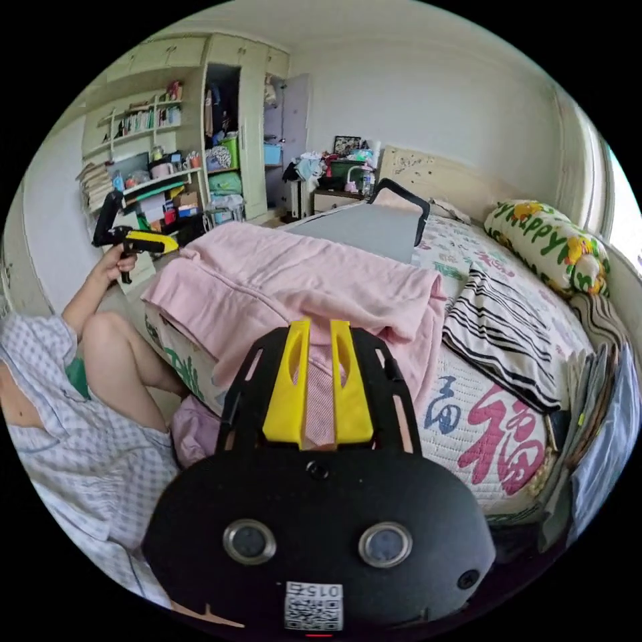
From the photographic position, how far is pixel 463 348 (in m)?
0.273

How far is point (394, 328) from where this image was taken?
229 mm

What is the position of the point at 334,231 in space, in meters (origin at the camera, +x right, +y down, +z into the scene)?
(0.057, -0.343, 0.657)

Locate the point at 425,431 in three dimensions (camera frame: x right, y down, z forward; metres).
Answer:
(0.136, 0.139, 0.194)

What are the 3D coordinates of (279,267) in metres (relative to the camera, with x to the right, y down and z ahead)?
(-0.081, -0.112, 0.367)

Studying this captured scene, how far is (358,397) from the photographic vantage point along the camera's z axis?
0.070 m

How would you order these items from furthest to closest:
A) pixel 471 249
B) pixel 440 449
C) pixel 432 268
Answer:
pixel 471 249
pixel 432 268
pixel 440 449

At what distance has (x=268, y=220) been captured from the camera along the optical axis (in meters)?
2.582

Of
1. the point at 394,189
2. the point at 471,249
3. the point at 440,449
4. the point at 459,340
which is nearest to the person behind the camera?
the point at 440,449

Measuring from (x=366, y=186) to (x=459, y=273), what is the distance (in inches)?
73.69

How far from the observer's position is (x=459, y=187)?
142.7cm

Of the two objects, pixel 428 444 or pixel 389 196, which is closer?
pixel 428 444

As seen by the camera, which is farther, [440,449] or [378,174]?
[378,174]

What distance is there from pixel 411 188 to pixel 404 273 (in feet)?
7.352

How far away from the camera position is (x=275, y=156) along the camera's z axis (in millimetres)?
2159

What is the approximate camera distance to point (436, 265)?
21.38 inches

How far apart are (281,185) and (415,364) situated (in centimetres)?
346.0

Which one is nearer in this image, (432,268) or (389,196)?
(432,268)

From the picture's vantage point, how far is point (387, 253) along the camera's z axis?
1.677 ft

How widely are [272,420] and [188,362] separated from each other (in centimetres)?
33.8

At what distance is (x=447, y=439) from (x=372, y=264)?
34.1cm

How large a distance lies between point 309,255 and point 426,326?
0.922ft

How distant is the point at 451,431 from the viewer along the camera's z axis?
0.188 m
